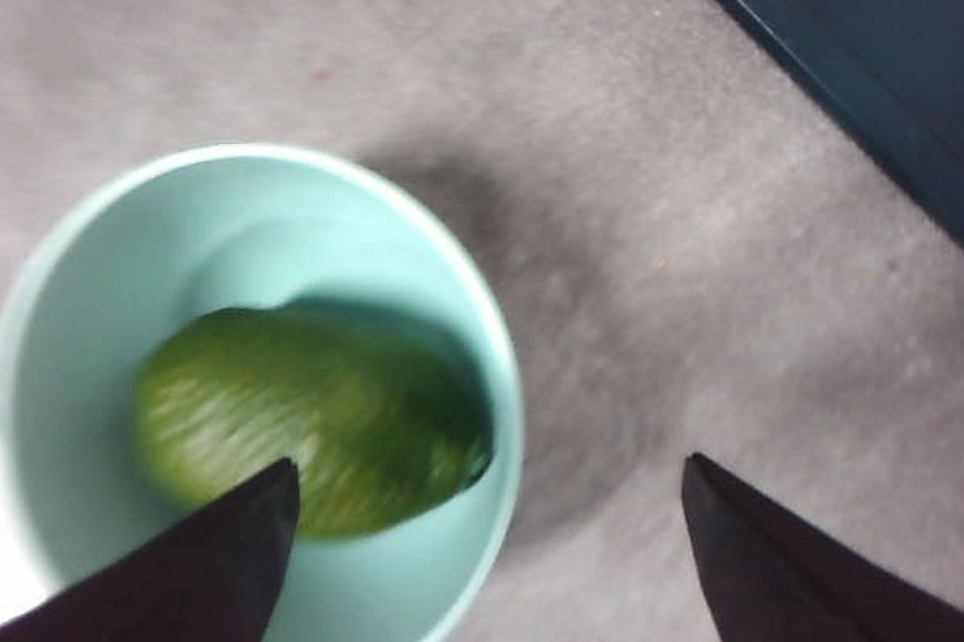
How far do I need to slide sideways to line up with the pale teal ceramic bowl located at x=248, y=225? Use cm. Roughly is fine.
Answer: Left by 6 cm.
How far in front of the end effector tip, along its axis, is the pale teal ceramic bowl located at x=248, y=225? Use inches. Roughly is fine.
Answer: Approximately 3 in.
